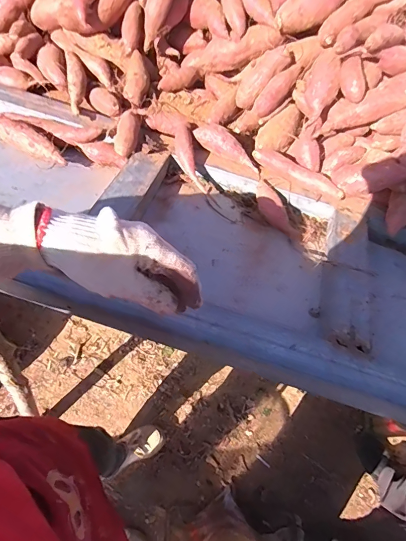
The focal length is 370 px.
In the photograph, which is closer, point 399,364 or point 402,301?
point 399,364

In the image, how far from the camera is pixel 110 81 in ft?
2.42

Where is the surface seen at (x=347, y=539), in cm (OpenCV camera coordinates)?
(43.4, 80.7, 109.1)

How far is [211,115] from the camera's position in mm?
725

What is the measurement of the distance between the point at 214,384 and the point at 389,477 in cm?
59.8

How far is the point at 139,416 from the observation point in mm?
1247

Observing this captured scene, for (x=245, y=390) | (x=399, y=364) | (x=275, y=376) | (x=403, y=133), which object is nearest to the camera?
(x=275, y=376)

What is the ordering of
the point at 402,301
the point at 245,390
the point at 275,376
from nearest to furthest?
the point at 275,376
the point at 402,301
the point at 245,390

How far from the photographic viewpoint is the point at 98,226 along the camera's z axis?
1.001 feet

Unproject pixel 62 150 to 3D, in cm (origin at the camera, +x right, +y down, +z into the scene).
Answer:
(-22.6, -19.2, 60.7)

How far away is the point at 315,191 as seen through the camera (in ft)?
2.12

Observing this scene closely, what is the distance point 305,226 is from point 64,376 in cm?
106.6

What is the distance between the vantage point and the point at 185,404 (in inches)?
49.95

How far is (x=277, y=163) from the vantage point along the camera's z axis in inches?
25.63

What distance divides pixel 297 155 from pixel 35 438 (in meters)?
0.61

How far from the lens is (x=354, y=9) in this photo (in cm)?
67.8

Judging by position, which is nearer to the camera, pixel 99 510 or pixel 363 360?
pixel 363 360

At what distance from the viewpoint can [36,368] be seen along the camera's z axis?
1.33 metres

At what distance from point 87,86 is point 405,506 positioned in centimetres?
129.6

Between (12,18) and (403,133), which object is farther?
(12,18)

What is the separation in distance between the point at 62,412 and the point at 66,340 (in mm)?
253

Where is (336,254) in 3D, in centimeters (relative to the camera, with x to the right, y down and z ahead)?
(20.0, -2.3, 56.6)

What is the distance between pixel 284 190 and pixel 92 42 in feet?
1.56
